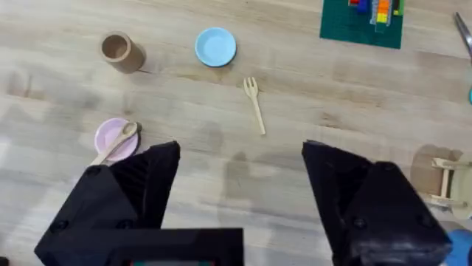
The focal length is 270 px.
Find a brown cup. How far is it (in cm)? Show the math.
Pixel: (122, 54)
Opposite edges: (110, 63), (132, 41)
Span in pixels = √((132 - 110)² + (63 - 41)²) = 31 px
Real span ≈ 5.4 cm
Distance from the camera = focal length × real span / span in pixels = 270 × 5.4 / 31 = 47.0 cm
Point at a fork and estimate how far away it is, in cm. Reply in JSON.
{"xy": [251, 89], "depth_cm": 51.5}
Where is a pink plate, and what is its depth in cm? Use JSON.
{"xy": [107, 132], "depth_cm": 50.4}
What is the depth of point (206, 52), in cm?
52.5
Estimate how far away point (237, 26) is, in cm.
53.8
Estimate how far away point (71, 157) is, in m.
0.503
